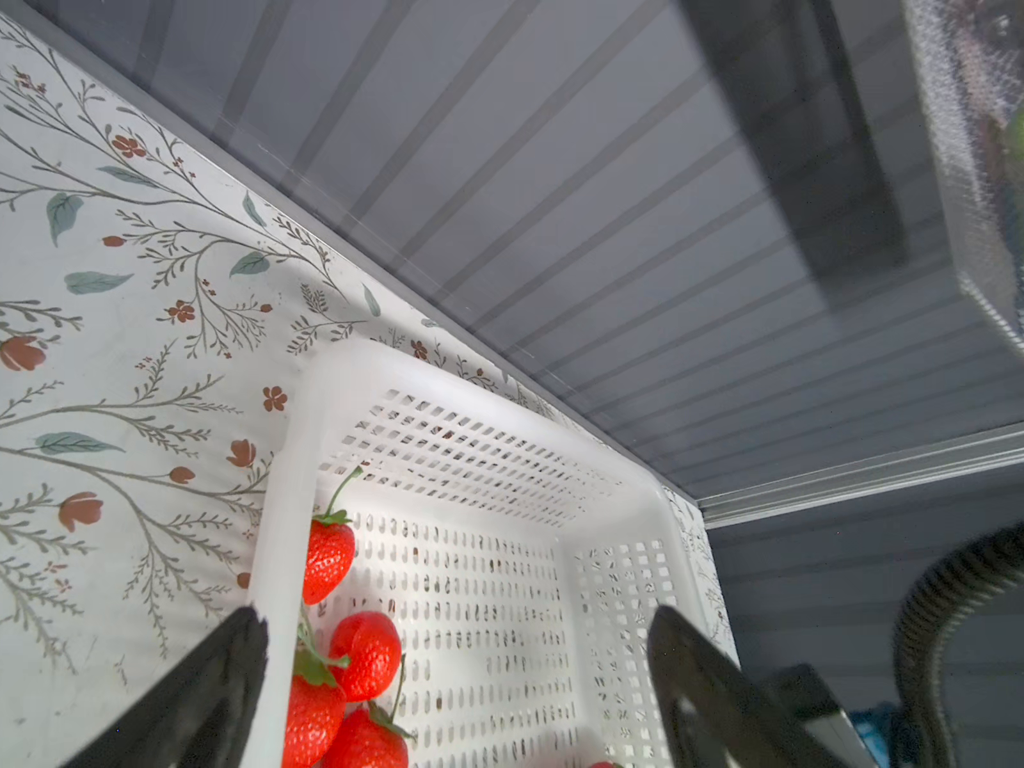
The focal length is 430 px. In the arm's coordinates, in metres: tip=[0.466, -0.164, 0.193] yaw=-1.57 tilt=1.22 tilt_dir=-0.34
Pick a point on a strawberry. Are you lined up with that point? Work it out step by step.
Strawberry: pixel (365, 633)
Spot straight below the gripper: (301, 655)
Error right in the picture ≈ 0.066 m
Error up in the picture ≈ 0.018 m
Picture right, in the arm's axes = (cos(yaw), sin(yaw)) = (cos(-1.57), sin(-1.57)) = (0.001, -1.000)
Picture up, in the arm's axes = (-sin(yaw), cos(yaw)) = (1.000, 0.001)
Move = error right * picture right + error up * picture up = 0.066 * (0.001, -1.000) + 0.018 * (1.000, 0.001) = (0.018, -0.066) m
New position = tip + move = (0.466, -0.164) + (0.018, -0.066) = (0.484, -0.230) m
Length of the move = sqrt(0.018^2 + (-0.066)^2) = 0.068 m
Lined up (within 0.02 m)? 0.068 >= 0.02, so no
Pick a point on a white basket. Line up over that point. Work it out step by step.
White basket: pixel (523, 558)
Spot straight below the gripper: (301, 655)
Error right in the picture ≈ 0.236 m
Error up in the picture ≈ 0.088 m
Picture right, in the arm's axes = (cos(yaw), sin(yaw)) = (cos(-1.57), sin(-1.57)) = (0.001, -1.000)
Picture up, in the arm's axes = (-sin(yaw), cos(yaw)) = (1.000, 0.001)
Move = error right * picture right + error up * picture up = 0.236 * (0.001, -1.000) + 0.088 * (1.000, 0.001) = (0.088, -0.236) m
New position = tip + move = (0.466, -0.164) + (0.088, -0.236) = (0.554, -0.400) m
Length of the move = sqrt(0.088^2 + (-0.236)^2) = 0.252 m
Lined up already (within 0.02 m)? 0.252 >= 0.02, so no
